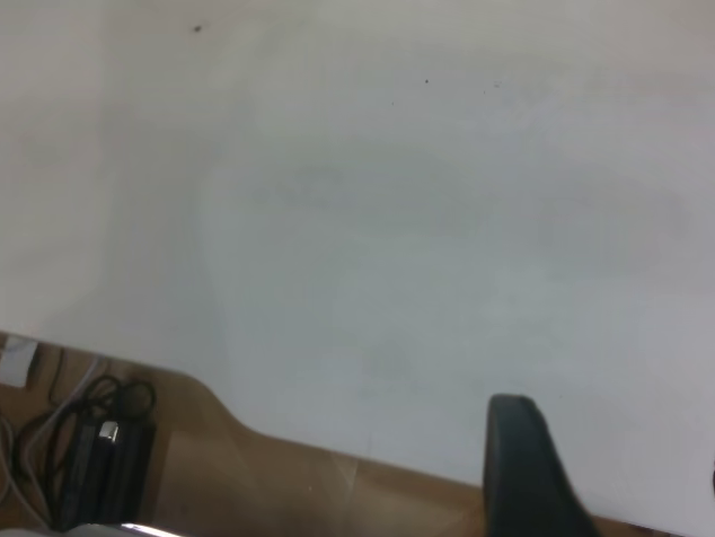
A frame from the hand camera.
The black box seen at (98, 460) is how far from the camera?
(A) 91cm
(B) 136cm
B
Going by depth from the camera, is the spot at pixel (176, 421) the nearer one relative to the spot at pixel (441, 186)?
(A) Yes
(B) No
B
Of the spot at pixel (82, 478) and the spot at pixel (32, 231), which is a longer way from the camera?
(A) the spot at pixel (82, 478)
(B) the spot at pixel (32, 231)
A
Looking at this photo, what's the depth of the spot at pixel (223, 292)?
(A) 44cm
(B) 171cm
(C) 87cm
A
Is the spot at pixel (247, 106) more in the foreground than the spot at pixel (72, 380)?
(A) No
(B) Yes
B
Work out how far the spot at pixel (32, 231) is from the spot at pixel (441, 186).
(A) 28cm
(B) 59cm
A
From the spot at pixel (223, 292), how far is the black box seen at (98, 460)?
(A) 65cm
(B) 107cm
B
